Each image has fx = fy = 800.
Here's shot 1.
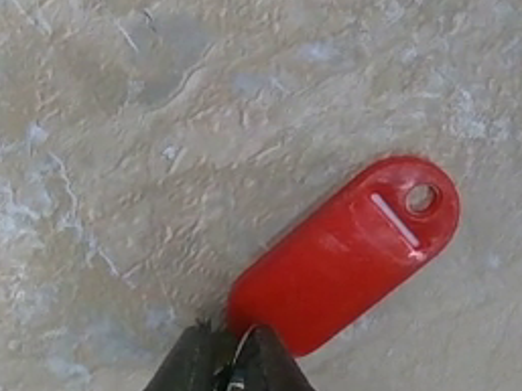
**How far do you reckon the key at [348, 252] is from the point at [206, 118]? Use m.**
0.034

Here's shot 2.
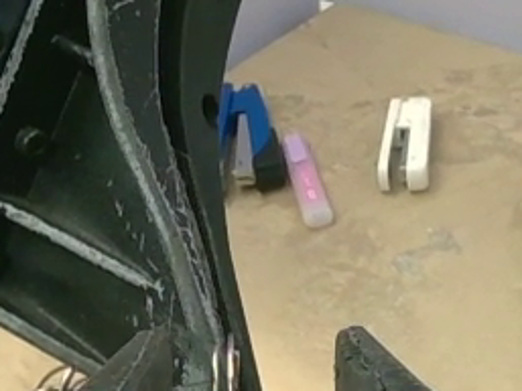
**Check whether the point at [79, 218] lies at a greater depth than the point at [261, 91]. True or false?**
False

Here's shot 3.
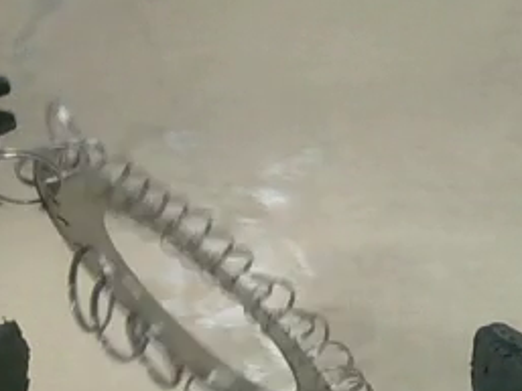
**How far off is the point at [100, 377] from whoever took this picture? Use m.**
0.409

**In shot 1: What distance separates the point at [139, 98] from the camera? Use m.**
0.131

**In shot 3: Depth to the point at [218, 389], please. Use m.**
0.370

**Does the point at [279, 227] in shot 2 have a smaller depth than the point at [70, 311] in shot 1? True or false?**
False

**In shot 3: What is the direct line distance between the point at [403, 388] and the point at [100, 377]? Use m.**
0.164

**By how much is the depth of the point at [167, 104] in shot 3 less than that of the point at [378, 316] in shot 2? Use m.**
0.103

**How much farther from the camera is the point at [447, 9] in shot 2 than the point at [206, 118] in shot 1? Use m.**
0.694

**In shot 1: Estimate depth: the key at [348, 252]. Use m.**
0.141

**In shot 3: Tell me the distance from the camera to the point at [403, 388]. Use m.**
0.331

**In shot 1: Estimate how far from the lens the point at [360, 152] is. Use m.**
0.140

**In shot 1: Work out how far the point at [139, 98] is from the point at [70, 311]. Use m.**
0.041

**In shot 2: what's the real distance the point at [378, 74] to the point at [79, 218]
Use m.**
0.655

